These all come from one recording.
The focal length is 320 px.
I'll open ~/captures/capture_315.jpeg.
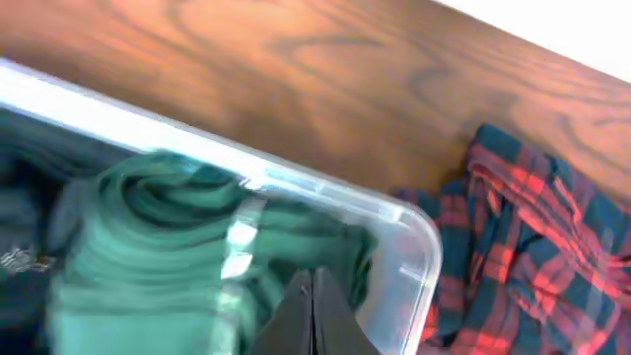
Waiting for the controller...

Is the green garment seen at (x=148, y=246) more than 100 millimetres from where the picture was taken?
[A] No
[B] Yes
[B]
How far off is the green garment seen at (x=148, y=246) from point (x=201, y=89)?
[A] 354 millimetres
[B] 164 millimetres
[B]
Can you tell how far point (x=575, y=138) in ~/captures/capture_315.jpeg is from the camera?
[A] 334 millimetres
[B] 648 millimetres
[A]
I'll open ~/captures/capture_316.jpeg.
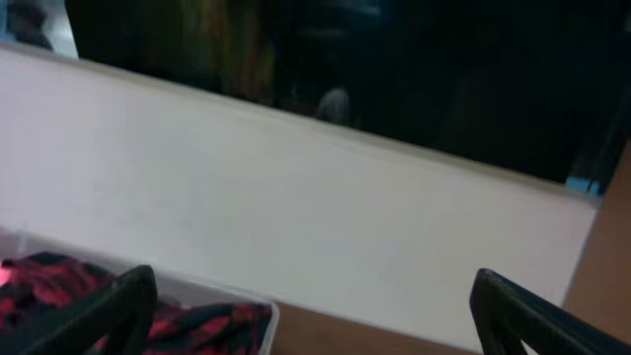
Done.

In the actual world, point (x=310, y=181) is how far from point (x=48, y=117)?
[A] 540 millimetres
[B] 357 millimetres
[A]
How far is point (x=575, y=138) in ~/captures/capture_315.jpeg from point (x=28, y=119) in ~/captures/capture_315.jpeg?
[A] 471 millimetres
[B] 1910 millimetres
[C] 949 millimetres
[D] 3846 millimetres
[A]
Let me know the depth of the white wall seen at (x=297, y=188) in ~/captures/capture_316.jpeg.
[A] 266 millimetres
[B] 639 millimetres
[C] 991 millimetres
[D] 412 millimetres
[B]
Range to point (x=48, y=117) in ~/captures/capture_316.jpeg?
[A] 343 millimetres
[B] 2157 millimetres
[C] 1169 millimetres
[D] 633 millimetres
[D]
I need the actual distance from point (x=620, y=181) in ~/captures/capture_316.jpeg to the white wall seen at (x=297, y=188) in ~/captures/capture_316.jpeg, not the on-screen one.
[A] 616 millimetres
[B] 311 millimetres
[A]
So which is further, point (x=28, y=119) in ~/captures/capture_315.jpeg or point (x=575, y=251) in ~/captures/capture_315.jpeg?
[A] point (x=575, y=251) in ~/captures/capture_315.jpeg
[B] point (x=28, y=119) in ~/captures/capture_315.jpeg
[A]
